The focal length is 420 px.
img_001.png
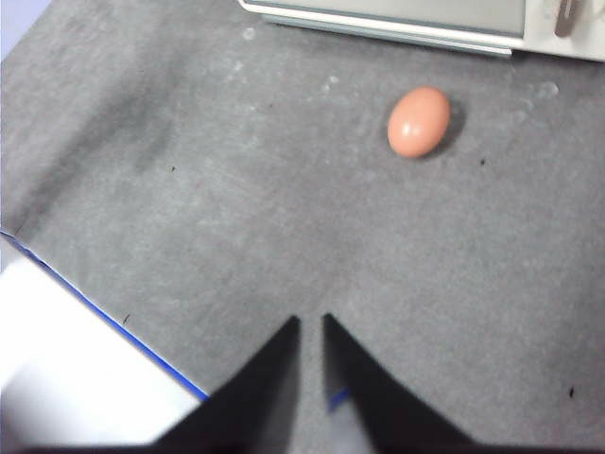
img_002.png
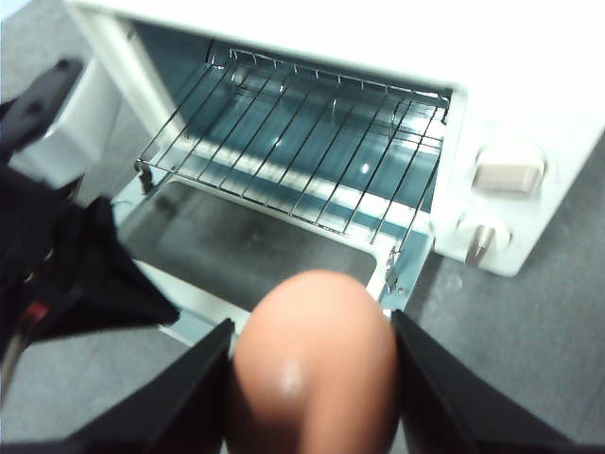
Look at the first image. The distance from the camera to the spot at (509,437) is 0.251 m.
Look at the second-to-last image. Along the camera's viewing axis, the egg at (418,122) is 0.322 m out.
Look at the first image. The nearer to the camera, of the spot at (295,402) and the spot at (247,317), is the spot at (295,402).
